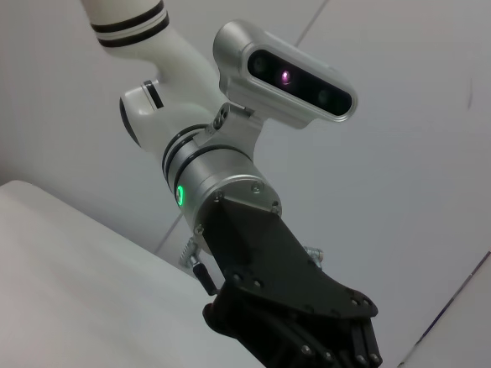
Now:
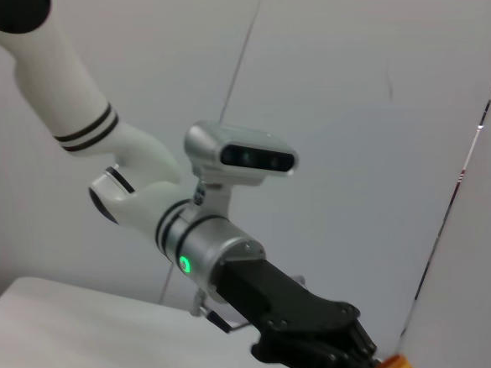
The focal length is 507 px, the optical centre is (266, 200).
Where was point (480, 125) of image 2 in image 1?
out of view
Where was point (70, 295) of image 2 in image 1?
[67, 214]
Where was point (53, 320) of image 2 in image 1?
[38, 233]
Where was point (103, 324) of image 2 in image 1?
[89, 254]
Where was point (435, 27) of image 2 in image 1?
out of view
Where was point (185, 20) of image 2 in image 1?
out of view
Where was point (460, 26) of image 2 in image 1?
out of view
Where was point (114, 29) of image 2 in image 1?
out of view
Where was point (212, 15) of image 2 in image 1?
out of view
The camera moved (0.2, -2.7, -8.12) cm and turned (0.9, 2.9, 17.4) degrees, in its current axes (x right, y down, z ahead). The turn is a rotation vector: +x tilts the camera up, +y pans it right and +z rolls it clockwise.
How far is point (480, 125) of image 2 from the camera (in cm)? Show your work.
In image 1: out of view, so can't triangulate
Estimated depth ≈ 91.9 cm
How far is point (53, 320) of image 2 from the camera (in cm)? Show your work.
In image 1: (38, 233)
Lens distortion: small
Without the rotation = (38, 233) rotated by (-0.9, -2.9, -17.4) degrees = (29, 314)
Shift in x = 29 - 53 = -24 px
Pixels from centre = 29 - 266 = -237 px
Depth = (focal length · move right - pixels from centre · move ahead) / shift = (507 · 0.2 - (-237) · (-8.12)) / (-24) = (101.4 - 1924.44) / (-24) = -1823.04 / (-24) = 76.0 cm
